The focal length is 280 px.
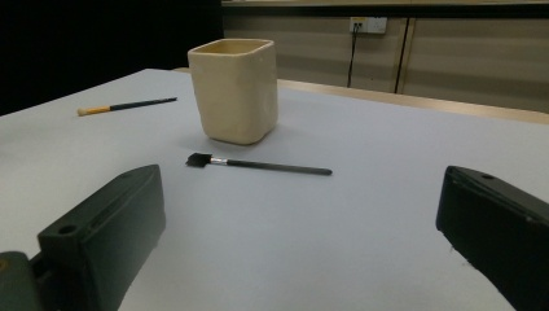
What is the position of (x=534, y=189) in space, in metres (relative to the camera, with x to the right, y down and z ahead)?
(0.235, 0.032, 0.253)

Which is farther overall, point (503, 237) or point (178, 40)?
point (178, 40)

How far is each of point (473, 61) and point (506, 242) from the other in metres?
1.535

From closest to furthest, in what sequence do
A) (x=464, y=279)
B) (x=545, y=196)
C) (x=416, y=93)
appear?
1. (x=464, y=279)
2. (x=545, y=196)
3. (x=416, y=93)

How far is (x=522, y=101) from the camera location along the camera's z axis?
1.258m

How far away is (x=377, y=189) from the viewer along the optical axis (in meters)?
0.266

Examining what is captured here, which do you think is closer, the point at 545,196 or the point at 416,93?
the point at 545,196

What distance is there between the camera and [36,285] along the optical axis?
0.159 feet

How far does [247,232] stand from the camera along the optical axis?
22.9cm

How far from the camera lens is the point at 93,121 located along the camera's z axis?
43.8cm

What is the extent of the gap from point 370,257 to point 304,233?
2.04 inches

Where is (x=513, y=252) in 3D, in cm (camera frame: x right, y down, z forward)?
(5.7, 2.3, 6.6)

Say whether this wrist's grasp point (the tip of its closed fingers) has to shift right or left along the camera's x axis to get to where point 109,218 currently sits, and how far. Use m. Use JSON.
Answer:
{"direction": "left", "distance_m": 0.045}

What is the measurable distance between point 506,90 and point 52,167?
1.642m

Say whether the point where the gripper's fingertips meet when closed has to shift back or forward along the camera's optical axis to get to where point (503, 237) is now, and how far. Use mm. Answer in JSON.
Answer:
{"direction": "back", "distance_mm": 44}

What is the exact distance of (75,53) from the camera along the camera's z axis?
850mm

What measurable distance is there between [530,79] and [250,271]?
5.133ft

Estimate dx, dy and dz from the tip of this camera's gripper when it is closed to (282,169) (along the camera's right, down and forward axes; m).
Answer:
(0.001, 0.009, 0.188)

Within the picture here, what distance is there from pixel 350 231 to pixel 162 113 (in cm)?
35.1

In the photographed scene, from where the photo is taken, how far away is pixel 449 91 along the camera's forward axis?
137.0 centimetres

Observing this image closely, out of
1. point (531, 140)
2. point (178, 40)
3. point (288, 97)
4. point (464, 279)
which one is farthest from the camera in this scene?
point (178, 40)

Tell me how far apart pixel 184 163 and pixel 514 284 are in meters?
0.301

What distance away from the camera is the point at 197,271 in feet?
0.659

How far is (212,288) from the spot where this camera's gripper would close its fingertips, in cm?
12.4

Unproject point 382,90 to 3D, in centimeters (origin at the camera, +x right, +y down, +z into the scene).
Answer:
(58.3, -34.6, 150.5)

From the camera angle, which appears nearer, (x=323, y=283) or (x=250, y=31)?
(x=323, y=283)

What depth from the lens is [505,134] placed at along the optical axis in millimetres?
337
